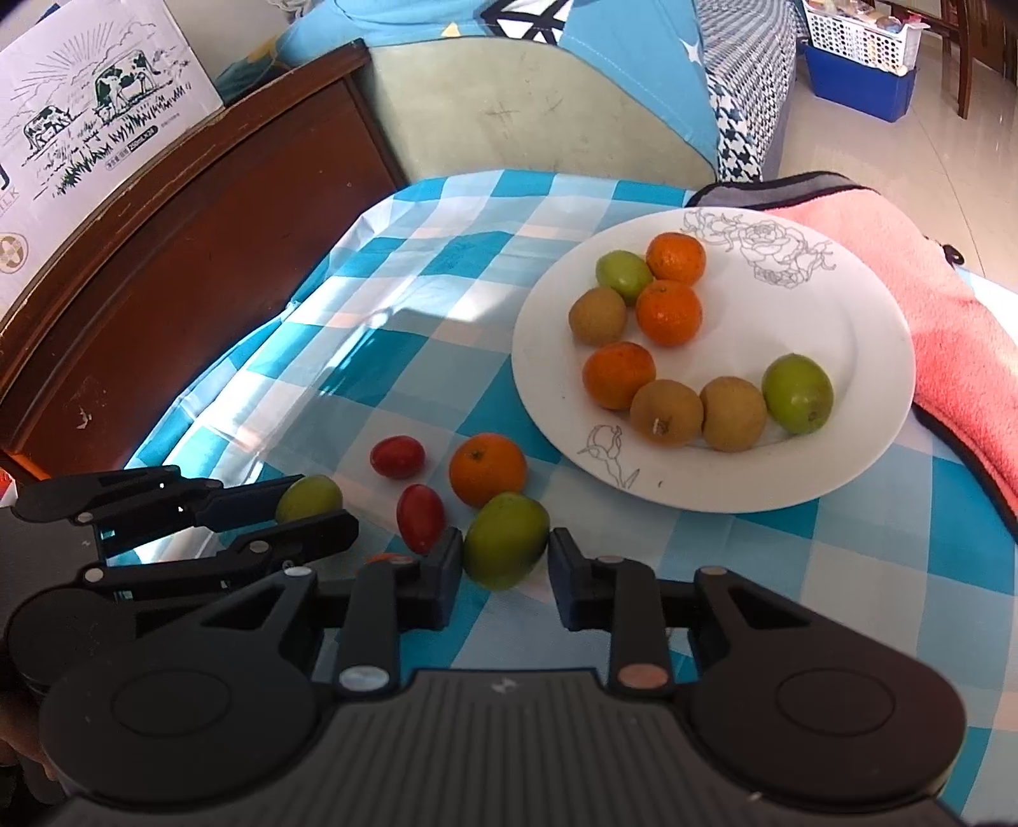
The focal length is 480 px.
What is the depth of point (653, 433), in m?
0.175
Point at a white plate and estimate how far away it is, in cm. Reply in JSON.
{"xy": [779, 288], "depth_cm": 21.6}
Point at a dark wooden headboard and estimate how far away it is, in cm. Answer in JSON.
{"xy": [207, 242], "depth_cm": 30.0}
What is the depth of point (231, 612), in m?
0.070
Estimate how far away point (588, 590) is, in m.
0.095
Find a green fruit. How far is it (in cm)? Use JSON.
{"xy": [507, 538], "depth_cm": 13.6}
